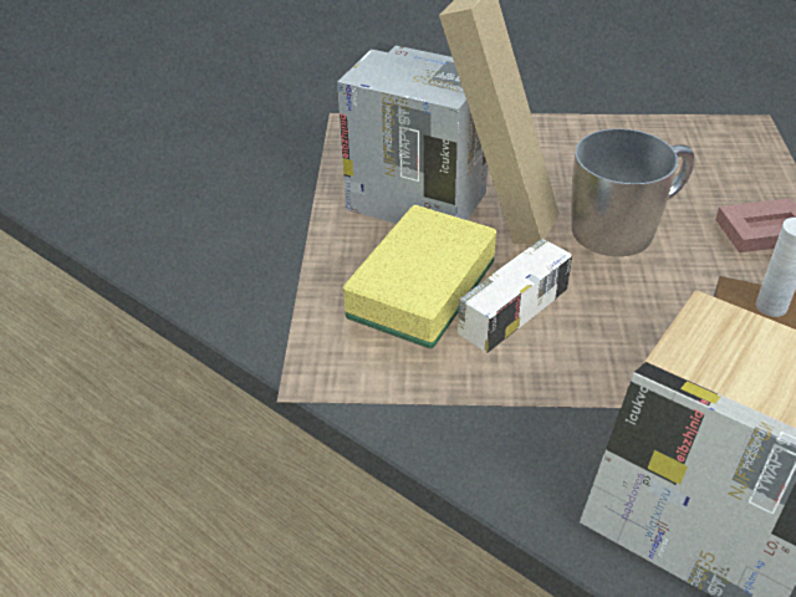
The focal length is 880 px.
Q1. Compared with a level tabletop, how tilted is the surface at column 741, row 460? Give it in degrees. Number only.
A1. 69

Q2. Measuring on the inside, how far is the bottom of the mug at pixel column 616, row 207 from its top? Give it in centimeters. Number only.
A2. 6.8

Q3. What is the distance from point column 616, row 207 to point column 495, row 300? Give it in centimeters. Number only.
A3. 12.9

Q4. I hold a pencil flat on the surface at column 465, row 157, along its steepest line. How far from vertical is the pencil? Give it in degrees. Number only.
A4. 0

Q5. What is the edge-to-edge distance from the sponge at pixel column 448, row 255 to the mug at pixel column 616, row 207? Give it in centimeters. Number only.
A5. 6.9

